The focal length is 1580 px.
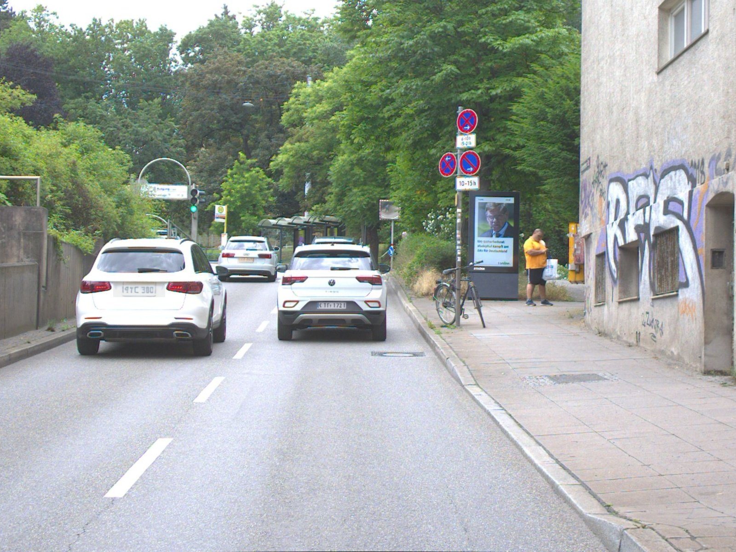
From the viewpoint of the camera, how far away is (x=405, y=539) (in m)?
8.44

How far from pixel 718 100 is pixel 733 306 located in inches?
90.4

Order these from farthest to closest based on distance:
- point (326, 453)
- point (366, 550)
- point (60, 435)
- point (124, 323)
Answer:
point (124, 323)
point (60, 435)
point (326, 453)
point (366, 550)

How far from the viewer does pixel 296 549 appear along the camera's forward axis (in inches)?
318

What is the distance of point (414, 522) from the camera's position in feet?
29.4

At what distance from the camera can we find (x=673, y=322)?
19.7 metres

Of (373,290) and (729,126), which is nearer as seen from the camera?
(729,126)

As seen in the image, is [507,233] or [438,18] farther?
[438,18]

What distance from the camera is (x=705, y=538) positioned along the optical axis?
7.57 meters

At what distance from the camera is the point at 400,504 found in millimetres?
9566

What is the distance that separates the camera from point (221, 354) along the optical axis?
21.4 meters

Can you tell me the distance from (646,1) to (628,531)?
14.9 metres

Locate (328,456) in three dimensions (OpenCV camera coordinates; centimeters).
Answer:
(-30, 134, 1178)

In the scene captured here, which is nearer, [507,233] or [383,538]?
[383,538]

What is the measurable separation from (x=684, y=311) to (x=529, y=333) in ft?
19.1

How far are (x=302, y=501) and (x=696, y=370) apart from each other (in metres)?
9.26

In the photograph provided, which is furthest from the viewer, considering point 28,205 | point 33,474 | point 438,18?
point 438,18

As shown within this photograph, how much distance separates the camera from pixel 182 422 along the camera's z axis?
13.9 m

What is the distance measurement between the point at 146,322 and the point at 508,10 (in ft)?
63.7

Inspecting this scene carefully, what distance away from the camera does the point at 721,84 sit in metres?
17.6

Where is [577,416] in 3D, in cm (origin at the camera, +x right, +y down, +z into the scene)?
(187, 124, 1405)

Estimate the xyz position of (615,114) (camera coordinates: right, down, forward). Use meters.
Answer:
(3.80, -2.46, 24.18)

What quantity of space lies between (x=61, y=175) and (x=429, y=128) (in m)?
13.5
